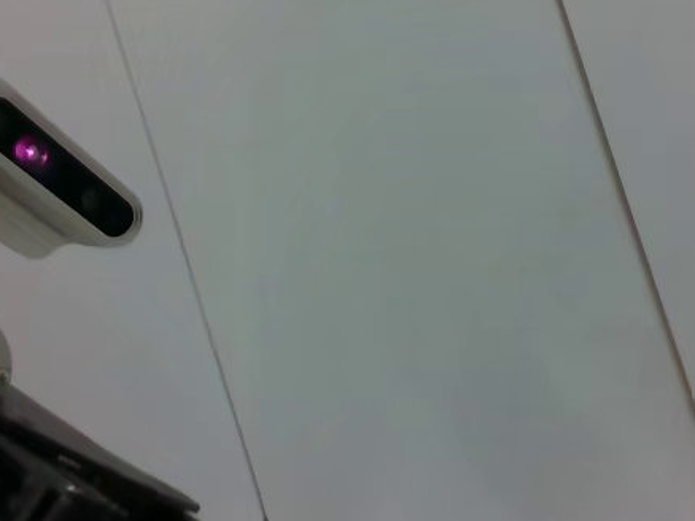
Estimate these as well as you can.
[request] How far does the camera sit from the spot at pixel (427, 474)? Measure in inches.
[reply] ~23.2 inches.
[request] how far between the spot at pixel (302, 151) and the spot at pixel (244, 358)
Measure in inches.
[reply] ~6.7 inches.
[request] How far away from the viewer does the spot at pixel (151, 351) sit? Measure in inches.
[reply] ~31.4 inches.
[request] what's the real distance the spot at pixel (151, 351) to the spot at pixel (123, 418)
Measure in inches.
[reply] ~3.3 inches.
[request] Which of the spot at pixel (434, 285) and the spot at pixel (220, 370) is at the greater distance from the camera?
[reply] The spot at pixel (220, 370).
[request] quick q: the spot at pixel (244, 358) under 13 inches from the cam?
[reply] No.
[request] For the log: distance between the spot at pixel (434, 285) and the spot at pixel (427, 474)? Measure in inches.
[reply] ~4.8 inches.
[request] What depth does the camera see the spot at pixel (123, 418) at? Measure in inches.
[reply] ~33.3 inches.
